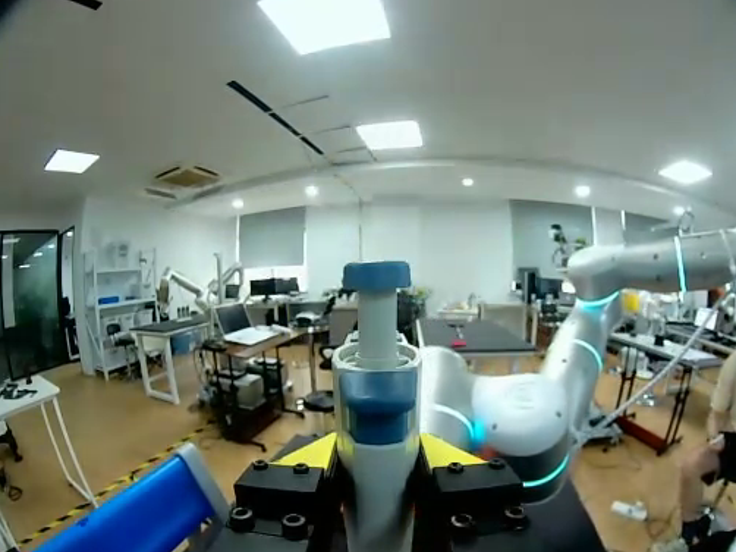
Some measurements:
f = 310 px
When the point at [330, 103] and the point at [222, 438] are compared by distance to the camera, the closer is the point at [222, 438].
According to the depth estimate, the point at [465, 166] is 3.57 m from the camera.
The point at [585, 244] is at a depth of 1.96 m.
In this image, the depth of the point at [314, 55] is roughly 1.65 m.
